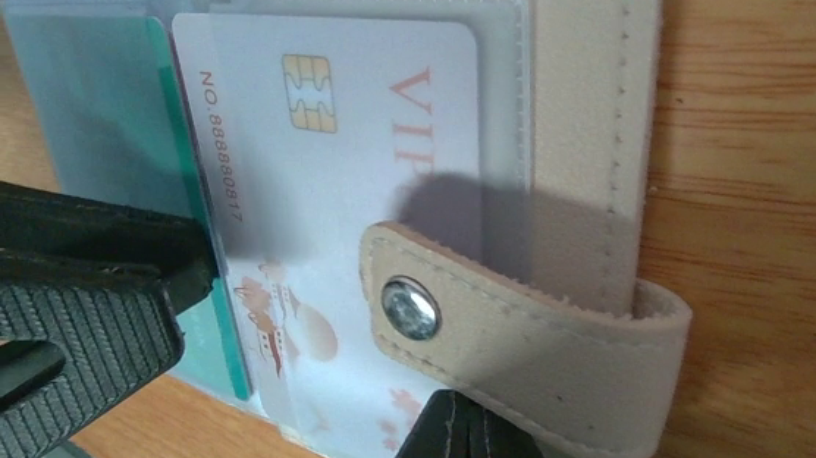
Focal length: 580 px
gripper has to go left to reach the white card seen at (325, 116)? Yes.
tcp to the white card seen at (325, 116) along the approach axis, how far 0.4 in.
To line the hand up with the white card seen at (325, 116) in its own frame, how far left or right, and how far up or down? 0.8 in to the left and 1.9 in up.
